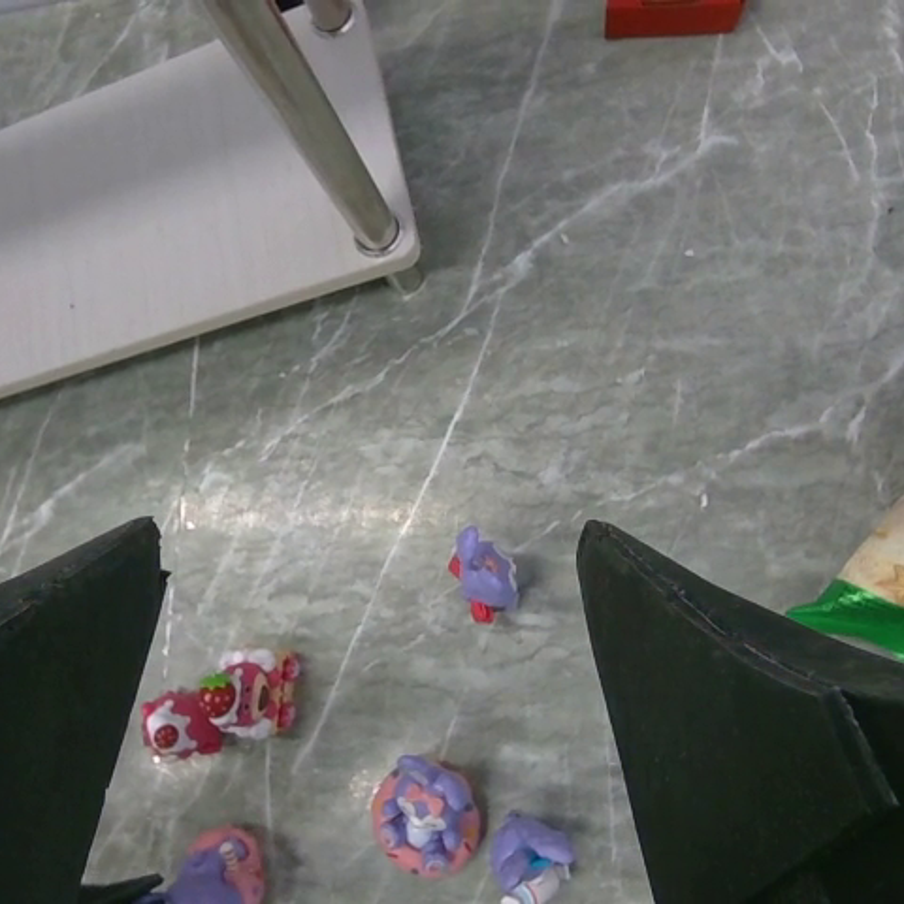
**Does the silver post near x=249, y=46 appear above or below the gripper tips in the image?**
Above.

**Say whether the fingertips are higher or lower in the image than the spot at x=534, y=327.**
Lower.

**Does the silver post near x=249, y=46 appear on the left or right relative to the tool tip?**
Left.

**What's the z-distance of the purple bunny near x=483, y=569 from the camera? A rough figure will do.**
39 cm.

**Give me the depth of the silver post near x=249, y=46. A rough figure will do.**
27 cm.

